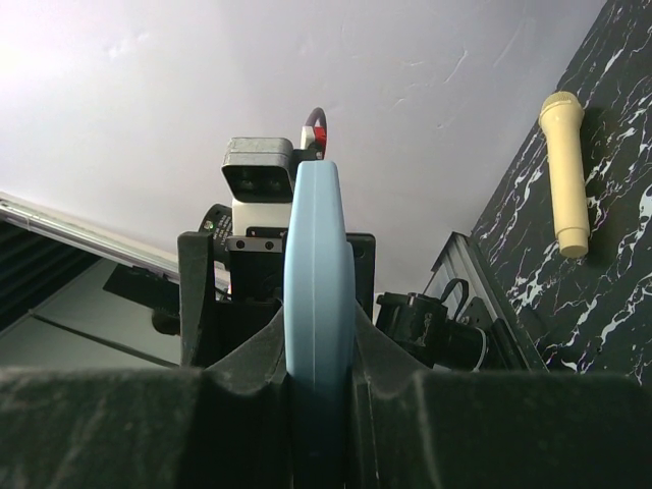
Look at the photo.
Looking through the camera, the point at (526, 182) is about 584 mm away.
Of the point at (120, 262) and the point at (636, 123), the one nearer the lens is the point at (636, 123).
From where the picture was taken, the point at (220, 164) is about 775 mm away.
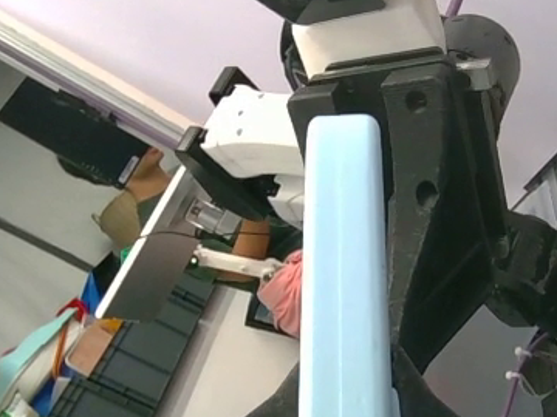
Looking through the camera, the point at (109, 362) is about 2501 mm away.
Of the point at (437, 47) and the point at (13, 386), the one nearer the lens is the point at (437, 47).
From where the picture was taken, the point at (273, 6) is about 231 mm away.
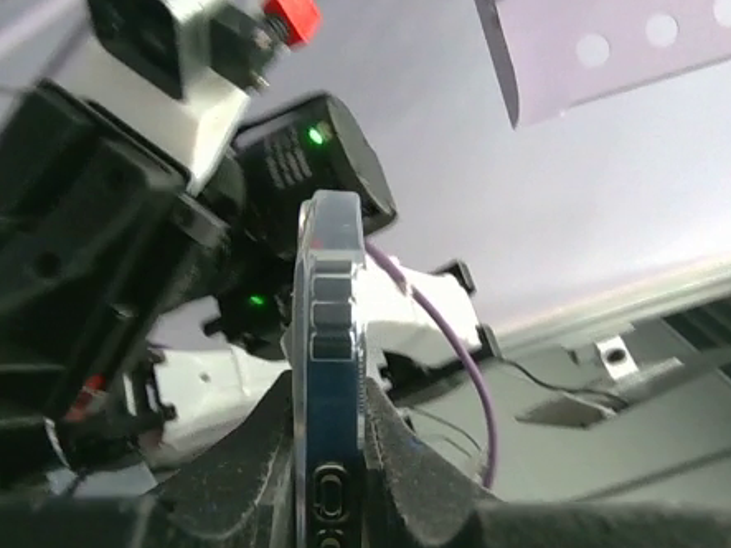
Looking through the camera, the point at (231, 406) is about 491 mm away.
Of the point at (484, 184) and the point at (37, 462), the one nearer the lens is the point at (37, 462).
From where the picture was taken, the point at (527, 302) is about 896 mm away.
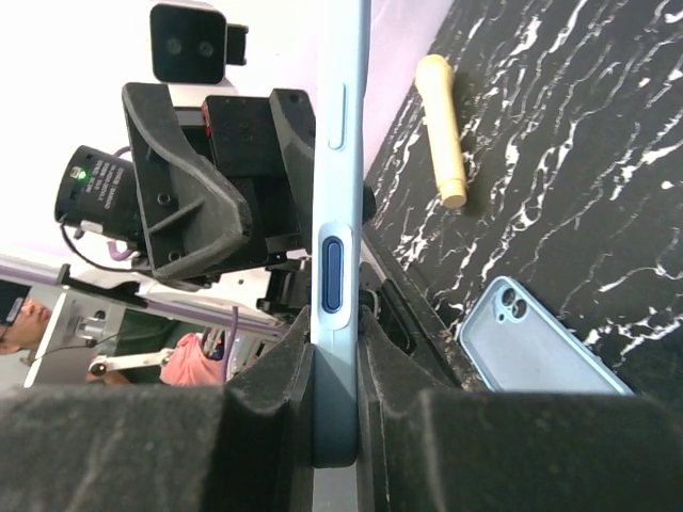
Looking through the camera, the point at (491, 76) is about 481 mm away.
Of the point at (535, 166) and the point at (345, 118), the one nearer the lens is the point at (345, 118).
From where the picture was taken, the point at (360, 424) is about 100 mm away.
